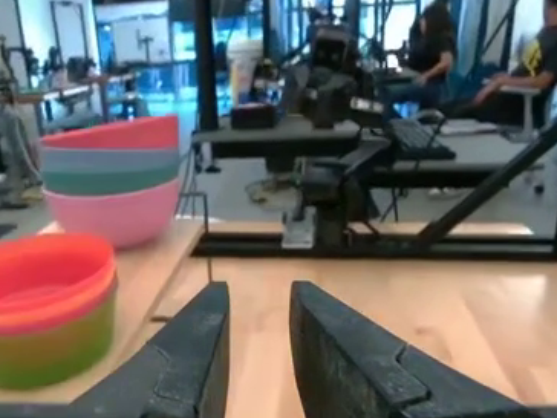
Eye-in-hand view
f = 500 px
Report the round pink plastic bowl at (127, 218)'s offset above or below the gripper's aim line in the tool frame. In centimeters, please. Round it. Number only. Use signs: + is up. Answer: -10
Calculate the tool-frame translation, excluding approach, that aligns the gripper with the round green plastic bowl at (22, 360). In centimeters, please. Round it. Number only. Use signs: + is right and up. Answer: [-13, -13]
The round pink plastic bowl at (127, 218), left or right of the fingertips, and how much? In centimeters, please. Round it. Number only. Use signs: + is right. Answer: -10
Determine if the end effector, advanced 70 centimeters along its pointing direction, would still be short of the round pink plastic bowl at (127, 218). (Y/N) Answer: N
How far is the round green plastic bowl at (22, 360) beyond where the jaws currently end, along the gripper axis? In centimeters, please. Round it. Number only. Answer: 17
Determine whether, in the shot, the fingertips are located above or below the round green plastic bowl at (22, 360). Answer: above
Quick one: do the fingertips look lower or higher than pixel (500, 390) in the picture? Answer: higher
